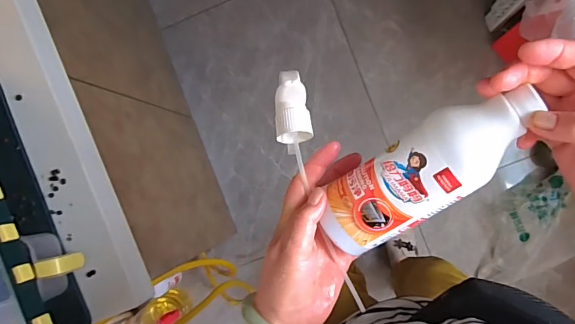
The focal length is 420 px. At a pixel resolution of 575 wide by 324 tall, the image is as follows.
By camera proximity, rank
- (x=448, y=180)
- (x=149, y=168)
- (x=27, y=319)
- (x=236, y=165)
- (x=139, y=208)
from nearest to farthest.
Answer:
(x=448, y=180), (x=27, y=319), (x=139, y=208), (x=149, y=168), (x=236, y=165)

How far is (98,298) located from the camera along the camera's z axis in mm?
585

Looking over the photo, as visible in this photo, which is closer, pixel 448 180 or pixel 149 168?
pixel 448 180

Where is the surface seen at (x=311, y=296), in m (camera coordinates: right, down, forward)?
(0.021, 0.114, 0.351)

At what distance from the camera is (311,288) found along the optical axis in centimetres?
35.3

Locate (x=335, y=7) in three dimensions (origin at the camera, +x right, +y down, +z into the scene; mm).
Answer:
(152, -475, 1334)

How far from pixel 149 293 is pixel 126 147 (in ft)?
1.018

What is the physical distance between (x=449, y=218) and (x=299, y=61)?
0.696 meters

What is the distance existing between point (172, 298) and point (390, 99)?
924 millimetres

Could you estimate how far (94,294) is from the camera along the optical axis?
0.584 metres

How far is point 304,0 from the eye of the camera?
135.4cm

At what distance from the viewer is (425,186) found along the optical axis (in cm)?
30.9

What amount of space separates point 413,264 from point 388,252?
0.351 metres

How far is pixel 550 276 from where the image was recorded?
1227mm

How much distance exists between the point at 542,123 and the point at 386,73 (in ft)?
3.477

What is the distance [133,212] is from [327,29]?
0.861 meters

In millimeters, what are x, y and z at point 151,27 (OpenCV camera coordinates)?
(-362, -359, 1193)

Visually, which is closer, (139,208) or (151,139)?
(139,208)

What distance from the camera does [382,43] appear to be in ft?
4.307

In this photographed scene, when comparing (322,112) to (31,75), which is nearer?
(31,75)

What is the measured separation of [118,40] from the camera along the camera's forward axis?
945 mm

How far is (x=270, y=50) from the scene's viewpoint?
1.335 meters

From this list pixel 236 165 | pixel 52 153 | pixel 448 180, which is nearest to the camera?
pixel 448 180
